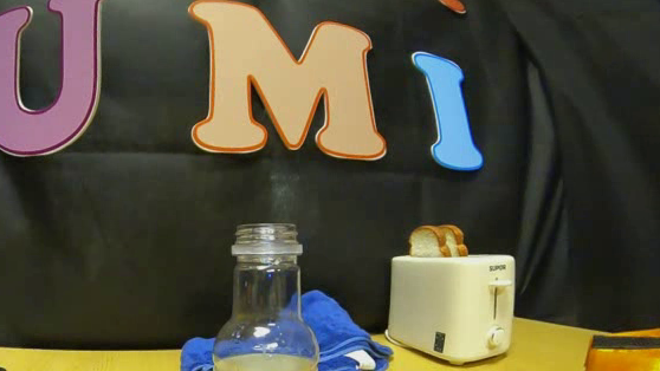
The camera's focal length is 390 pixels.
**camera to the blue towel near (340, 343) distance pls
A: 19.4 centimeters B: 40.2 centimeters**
B: 40.2 centimeters

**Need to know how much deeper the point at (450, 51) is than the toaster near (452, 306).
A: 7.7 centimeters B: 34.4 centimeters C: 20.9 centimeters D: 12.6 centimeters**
B: 34.4 centimeters

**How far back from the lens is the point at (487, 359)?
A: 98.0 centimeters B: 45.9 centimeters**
B: 45.9 centimeters

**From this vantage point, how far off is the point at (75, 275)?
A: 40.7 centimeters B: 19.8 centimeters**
A: 40.7 centimeters

